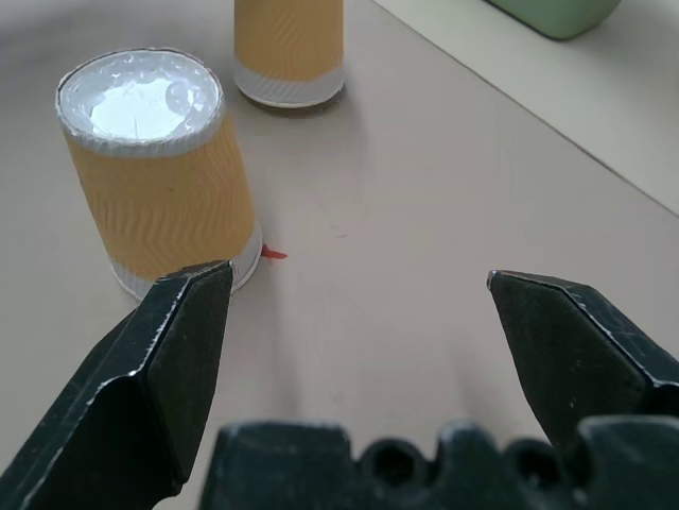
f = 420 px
depth reading for the surface at <100, 115>: 0.14 m
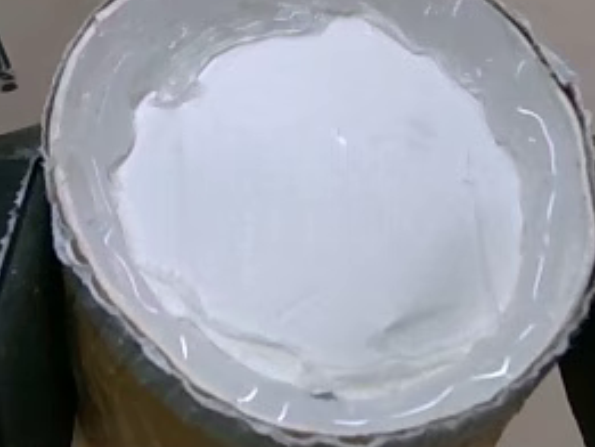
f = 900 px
depth reading for the surface at <418, 28>: 0.09 m
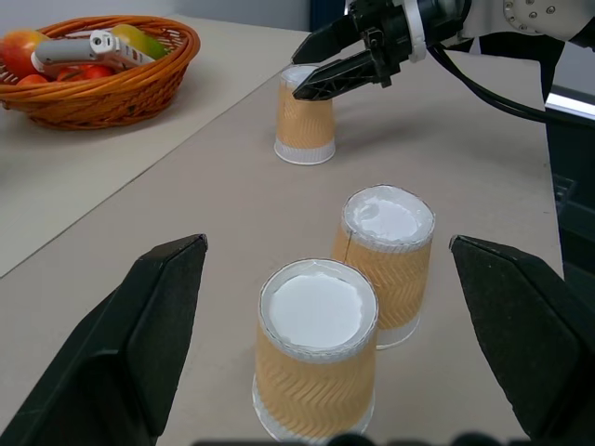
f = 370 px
depth reading for the surface at <136, 59>: 0.45 m
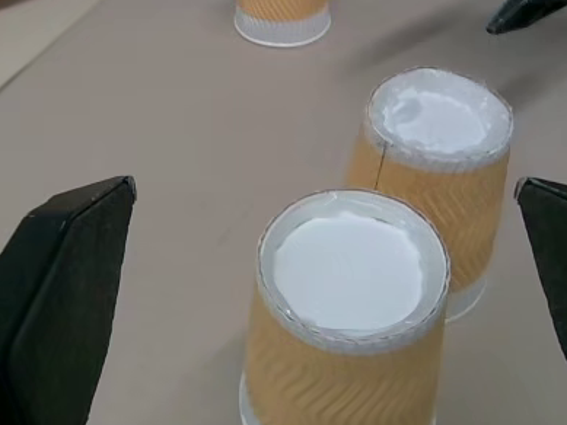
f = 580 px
depth reading for the surface at <12, 32>: 0.37 m
